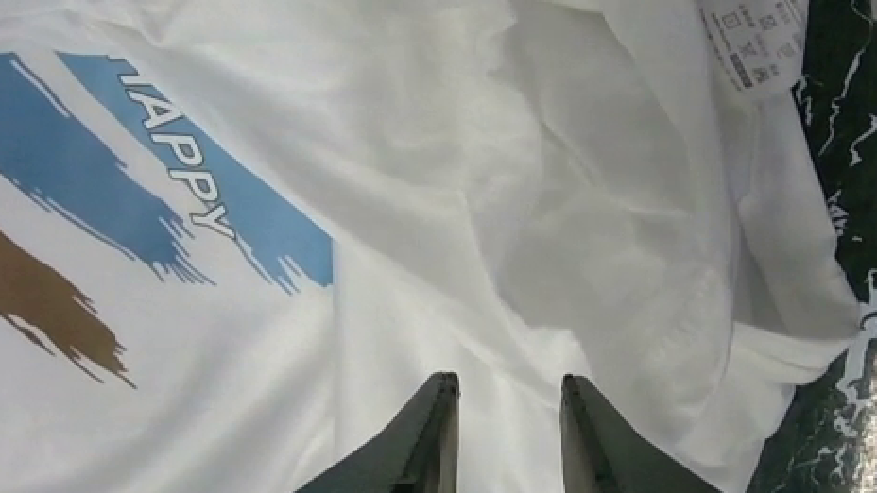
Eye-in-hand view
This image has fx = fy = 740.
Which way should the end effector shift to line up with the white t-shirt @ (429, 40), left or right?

left

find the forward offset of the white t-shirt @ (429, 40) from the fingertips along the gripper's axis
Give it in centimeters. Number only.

5.9

